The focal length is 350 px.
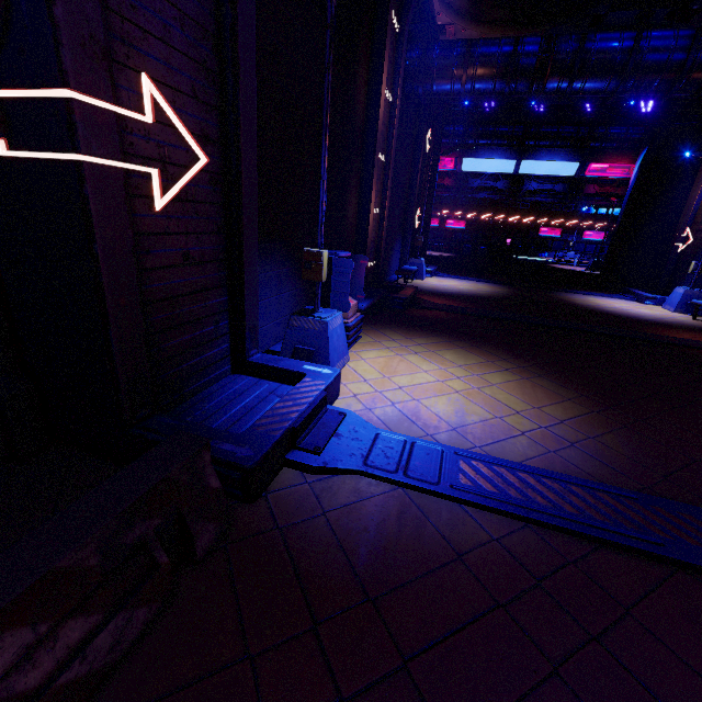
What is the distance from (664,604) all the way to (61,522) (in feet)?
14.1

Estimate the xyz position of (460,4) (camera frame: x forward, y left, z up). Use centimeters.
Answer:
(1014, -315, 1000)

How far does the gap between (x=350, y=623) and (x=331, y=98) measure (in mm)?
9026

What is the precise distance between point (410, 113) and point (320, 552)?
1741 cm

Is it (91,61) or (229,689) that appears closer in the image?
(229,689)

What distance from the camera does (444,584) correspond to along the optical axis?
2.78 metres

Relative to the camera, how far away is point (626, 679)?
227cm

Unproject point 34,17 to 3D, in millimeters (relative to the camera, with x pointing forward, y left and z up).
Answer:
(2459, 2217, 2340)

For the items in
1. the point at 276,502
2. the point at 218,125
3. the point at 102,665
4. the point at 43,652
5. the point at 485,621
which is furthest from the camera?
the point at 218,125

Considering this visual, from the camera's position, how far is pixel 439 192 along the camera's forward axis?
34906 millimetres

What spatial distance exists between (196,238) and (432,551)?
14.0 feet

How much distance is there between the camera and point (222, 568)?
275 cm

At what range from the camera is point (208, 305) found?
187 inches

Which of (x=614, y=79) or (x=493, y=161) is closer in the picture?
(x=614, y=79)

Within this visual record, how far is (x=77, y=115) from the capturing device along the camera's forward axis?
264cm

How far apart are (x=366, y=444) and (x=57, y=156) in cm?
395

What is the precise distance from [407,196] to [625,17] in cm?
940

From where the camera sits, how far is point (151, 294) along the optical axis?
3.83 meters

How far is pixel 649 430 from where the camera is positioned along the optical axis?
5.33 meters

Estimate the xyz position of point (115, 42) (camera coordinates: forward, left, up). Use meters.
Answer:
(3.01, 2.02, 2.65)

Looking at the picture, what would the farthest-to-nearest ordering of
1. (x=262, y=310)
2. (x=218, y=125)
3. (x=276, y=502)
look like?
(x=262, y=310) > (x=218, y=125) > (x=276, y=502)

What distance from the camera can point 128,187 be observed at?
3.36 metres

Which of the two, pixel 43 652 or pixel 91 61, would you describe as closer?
pixel 43 652
